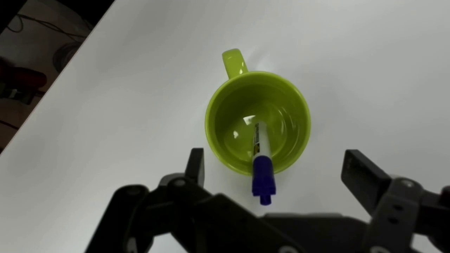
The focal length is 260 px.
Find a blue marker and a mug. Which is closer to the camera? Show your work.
Blue marker: pixel (263, 183), depth ≈ 17.1 cm
Mug: pixel (257, 97), depth ≈ 27.2 cm
Depths: 17.1 < 27.2
Closer: blue marker
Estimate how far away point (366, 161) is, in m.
0.138
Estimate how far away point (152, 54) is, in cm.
32.2
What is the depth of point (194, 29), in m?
0.320
